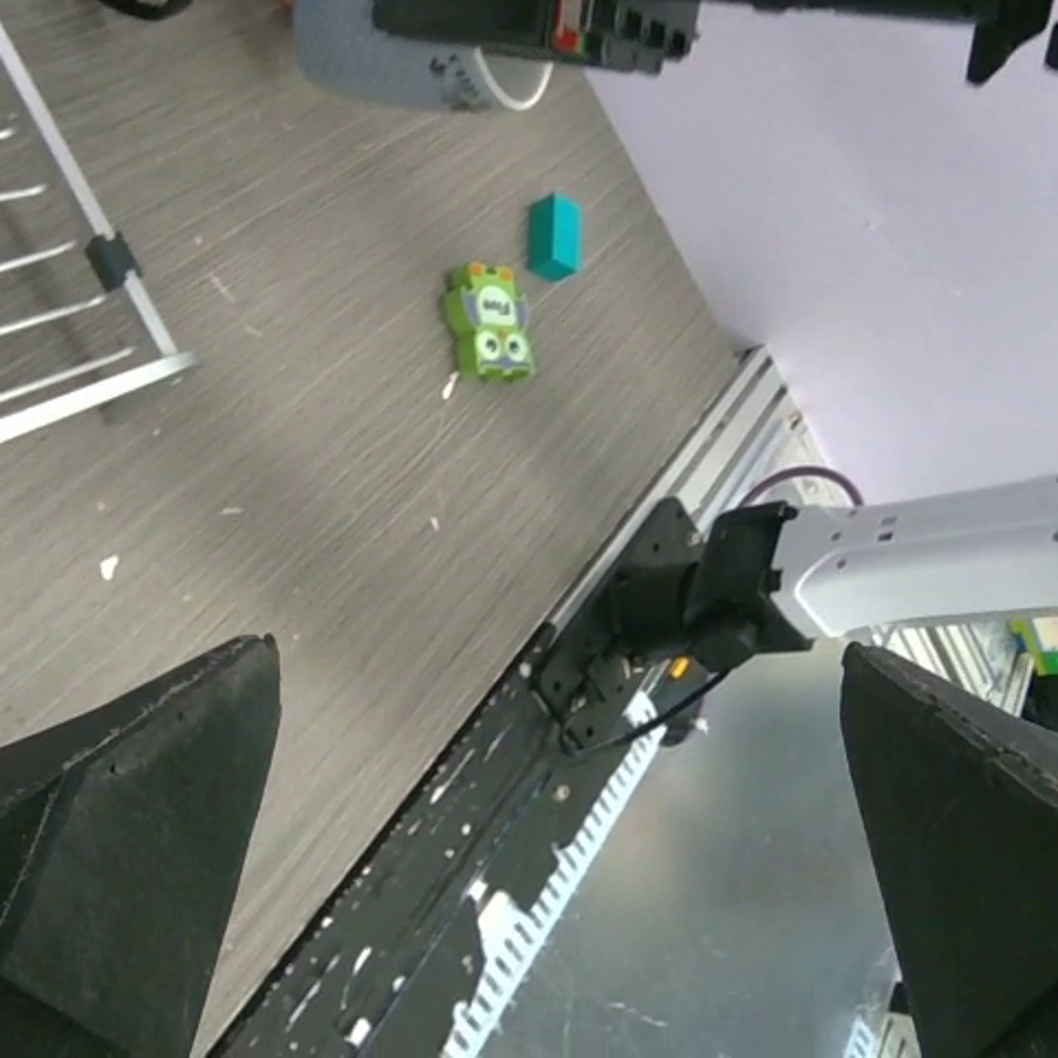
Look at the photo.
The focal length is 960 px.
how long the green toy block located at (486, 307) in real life 7.3 cm.
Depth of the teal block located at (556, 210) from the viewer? 63.9 cm.
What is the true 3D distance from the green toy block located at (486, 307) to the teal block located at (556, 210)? 10.4 cm.
